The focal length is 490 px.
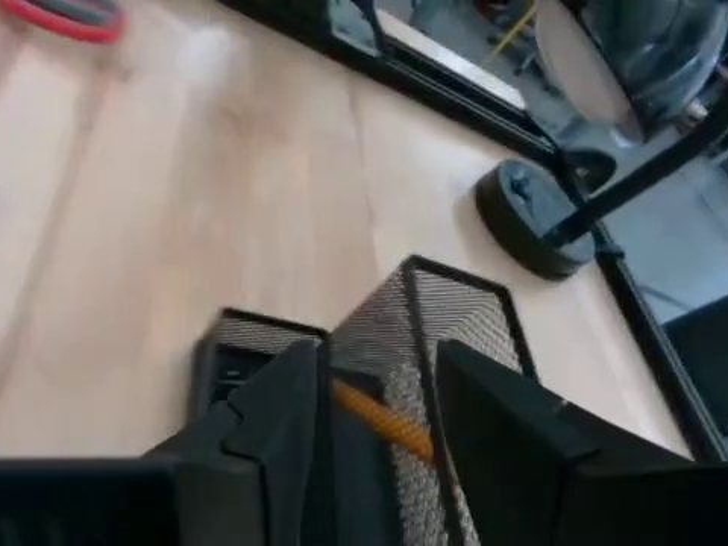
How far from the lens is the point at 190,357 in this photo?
21.5 cm

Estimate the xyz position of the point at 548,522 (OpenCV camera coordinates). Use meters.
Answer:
(0.023, 0.031, 0.063)

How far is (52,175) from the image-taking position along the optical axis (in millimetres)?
224

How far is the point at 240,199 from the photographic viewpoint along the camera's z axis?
287mm

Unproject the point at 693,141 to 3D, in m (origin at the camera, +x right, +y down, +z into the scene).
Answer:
(0.252, -0.101, 0.396)

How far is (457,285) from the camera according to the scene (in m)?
0.20

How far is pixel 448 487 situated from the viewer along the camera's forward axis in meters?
0.14

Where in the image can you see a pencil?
(379, 417)

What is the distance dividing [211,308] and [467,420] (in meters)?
0.17

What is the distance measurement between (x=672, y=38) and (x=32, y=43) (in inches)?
14.34

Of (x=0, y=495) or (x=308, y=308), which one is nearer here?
(x=0, y=495)

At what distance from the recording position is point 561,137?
2.053 feet

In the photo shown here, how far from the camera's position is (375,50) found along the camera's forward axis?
46.6 centimetres

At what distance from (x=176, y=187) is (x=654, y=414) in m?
0.41

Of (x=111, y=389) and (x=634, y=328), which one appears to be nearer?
(x=111, y=389)

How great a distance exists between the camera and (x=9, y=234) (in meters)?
0.20

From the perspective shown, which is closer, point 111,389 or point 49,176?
point 111,389

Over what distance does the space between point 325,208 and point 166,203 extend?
10.9cm
